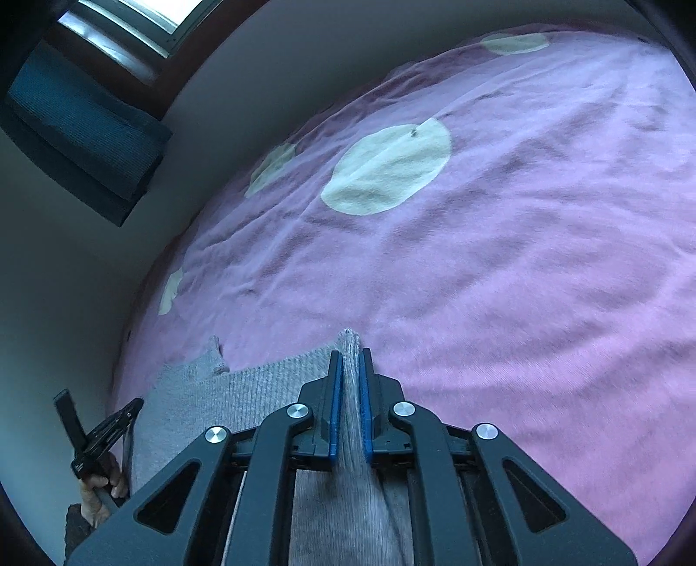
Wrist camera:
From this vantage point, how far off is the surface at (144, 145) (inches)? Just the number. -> 14.6
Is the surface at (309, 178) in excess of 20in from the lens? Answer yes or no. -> No.
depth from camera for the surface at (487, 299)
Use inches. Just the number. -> 4.4
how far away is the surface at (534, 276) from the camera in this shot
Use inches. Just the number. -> 4.0
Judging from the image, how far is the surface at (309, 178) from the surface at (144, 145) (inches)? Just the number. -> 17.5
